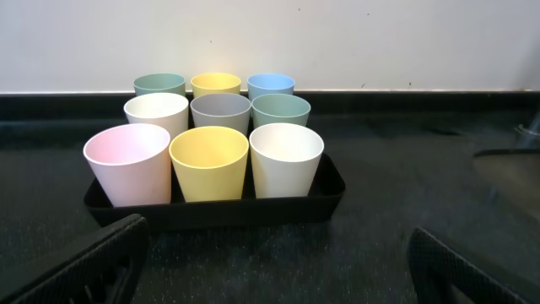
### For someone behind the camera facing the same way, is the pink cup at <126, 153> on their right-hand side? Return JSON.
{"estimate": "no"}

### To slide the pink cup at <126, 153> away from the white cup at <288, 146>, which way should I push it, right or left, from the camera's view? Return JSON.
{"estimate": "left"}

